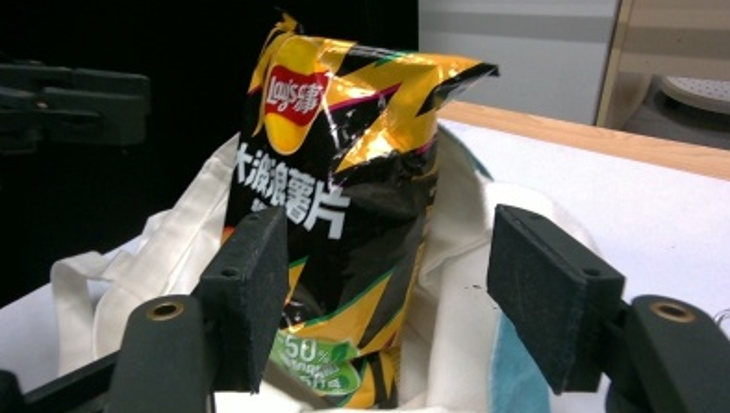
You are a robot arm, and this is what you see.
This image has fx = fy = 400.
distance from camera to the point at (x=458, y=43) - 152.9cm
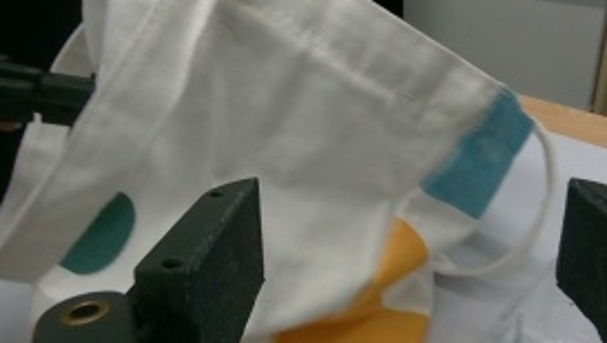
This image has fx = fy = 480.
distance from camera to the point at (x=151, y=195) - 22.9cm
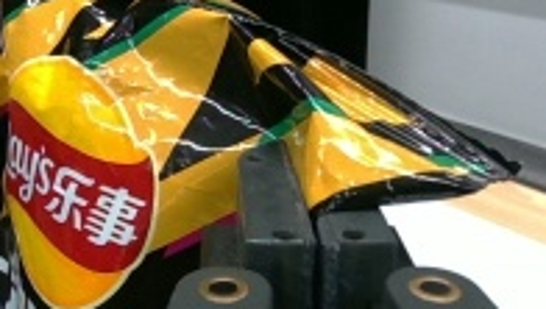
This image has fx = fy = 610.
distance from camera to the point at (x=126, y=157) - 12.5cm
